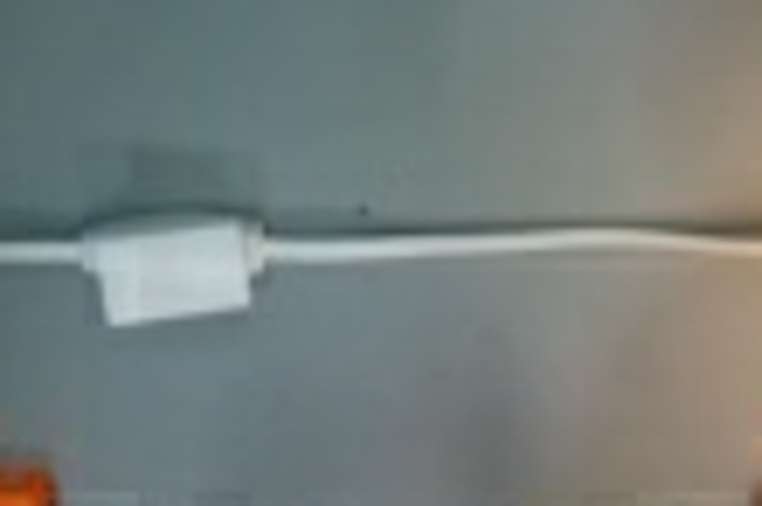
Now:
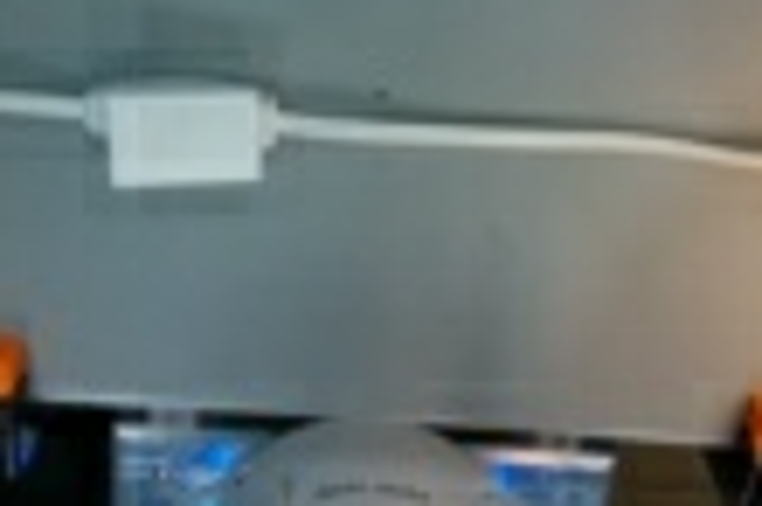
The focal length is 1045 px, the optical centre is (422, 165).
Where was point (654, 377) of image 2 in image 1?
[669, 467]
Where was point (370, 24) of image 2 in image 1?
[345, 146]
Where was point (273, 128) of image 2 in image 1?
[259, 255]
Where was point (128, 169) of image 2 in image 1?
[121, 309]
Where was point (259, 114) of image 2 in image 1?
[243, 245]
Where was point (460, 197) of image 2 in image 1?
[452, 303]
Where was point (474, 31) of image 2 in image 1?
[446, 144]
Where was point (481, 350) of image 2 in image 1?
[490, 450]
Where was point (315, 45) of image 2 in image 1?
[294, 170]
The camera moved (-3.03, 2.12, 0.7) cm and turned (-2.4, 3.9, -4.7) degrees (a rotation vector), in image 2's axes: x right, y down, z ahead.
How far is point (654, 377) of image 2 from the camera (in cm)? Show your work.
Same point in image 1: (669, 467)
Lens distortion: small
Without the rotation = (669, 467) rotated by (2.4, -3.9, 4.7) degrees = (570, 432)
Shift in x = 570 - 654 = -84 px
Pixels from centre = 570 - 422 = 148 px
Depth = (focal length * move right - pixels from centre * move ahead) / shift = (1045 * (-3.03) - 148 * 0.7) / (-84) = (-3166.35 - 103.6) / (-84) = -3269.95 / (-84) = 38.9 cm
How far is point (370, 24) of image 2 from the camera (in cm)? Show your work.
Same point in image 1: (345, 146)
Lens distortion: small
Without the rotation = (345, 146) rotated by (2.4, -3.9, 4.7) degrees = (277, 93)
Shift in x = 277 - 370 = -93 px
Pixels from centre = 277 - 422 = -145 px
Depth = (focal length * move right - pixels from centre * move ahead) / shift = (1045 * (-3.03) - (-145) * 0.7) / (-93) = (-3166.35 - (-101.5)) / (-93) = -3064.85 / (-93) = 33.0 cm
